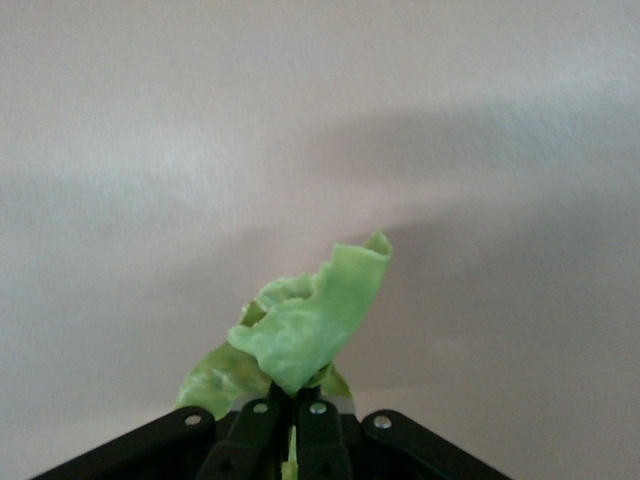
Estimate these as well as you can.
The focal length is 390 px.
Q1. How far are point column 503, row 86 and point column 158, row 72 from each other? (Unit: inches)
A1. My estimate is 6.7 in.

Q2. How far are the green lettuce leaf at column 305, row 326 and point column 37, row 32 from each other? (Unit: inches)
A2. My estimate is 7.6 in.

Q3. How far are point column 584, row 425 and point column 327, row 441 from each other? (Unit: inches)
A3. My estimate is 8.2 in.

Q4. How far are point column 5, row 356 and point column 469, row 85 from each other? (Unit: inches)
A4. My estimate is 11.6 in.

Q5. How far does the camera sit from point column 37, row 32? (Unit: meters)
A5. Roughly 0.186 m from the viewpoint.

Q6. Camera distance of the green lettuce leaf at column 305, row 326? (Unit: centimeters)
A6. It's 12.8 cm away.

